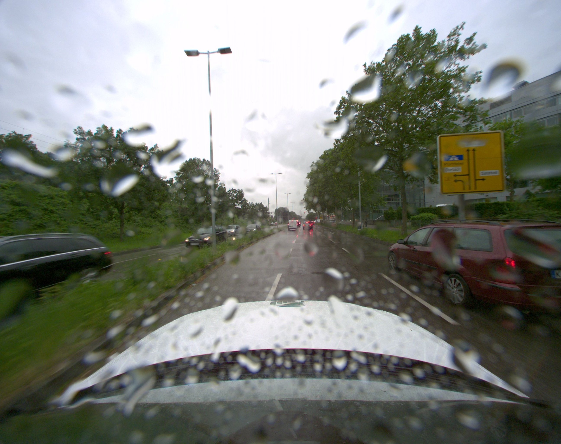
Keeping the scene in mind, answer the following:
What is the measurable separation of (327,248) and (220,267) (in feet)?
20.6

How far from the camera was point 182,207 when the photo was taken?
46.1m

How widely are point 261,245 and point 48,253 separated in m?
10.4

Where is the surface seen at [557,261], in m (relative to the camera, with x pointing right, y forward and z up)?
(3.20, 2.46, -0.47)

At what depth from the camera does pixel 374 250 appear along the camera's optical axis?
10.6 meters

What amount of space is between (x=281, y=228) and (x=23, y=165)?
44801mm

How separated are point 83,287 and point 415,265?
685 cm

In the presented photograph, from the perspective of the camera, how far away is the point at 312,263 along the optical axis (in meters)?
7.70

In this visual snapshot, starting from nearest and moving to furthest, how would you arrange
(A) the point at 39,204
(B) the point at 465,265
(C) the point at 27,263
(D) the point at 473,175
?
(B) the point at 465,265, (C) the point at 27,263, (D) the point at 473,175, (A) the point at 39,204

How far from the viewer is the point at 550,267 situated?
250 cm

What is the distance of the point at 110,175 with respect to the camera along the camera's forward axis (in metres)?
17.4

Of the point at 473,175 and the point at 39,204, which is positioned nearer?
the point at 473,175

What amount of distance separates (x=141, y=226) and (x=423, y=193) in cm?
3108

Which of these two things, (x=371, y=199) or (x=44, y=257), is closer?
(x=44, y=257)

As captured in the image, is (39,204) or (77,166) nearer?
(77,166)

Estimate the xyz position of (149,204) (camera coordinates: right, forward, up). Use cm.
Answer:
(-1346, 2094, 161)

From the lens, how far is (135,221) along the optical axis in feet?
89.6

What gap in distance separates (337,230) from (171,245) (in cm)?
2293

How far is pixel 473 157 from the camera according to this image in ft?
30.2

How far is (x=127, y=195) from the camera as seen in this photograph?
16955 millimetres

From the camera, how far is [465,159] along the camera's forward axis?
9256 millimetres

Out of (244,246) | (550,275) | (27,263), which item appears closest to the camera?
(550,275)

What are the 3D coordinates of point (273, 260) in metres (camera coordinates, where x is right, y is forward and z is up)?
(-0.44, 8.58, -1.59)
